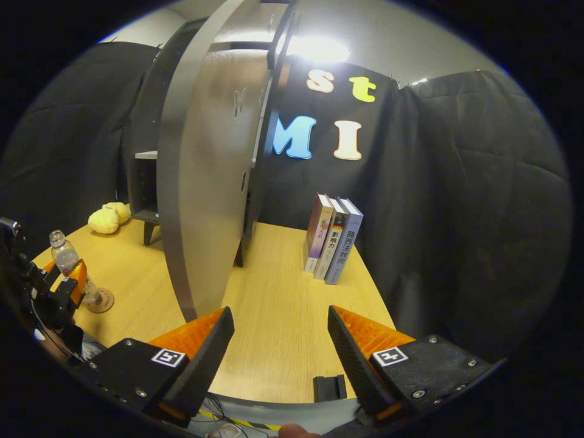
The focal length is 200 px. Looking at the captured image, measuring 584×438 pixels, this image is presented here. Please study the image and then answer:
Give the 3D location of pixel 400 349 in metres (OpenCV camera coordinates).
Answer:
(0.055, 0.072, 0.063)

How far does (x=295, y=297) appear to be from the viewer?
0.476 m

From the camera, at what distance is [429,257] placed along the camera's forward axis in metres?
0.712

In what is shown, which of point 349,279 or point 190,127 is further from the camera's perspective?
point 349,279

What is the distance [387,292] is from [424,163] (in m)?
0.763

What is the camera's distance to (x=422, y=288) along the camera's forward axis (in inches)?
27.78

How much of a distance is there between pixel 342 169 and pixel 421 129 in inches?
21.94

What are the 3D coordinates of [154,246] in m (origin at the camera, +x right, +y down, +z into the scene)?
(-0.442, 0.097, 0.507)

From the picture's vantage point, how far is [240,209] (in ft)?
1.239

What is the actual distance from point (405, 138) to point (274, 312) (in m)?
1.131

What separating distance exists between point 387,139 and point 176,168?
1220 mm

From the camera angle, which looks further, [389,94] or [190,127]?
[389,94]

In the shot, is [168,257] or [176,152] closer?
[176,152]

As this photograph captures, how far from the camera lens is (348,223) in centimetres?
46.0

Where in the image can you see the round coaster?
[100,300]

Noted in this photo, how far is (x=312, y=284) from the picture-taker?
0.536 meters

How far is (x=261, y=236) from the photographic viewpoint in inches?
28.49

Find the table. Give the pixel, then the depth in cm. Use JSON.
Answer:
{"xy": [280, 328], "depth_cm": 36.8}

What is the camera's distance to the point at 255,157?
42.0 centimetres
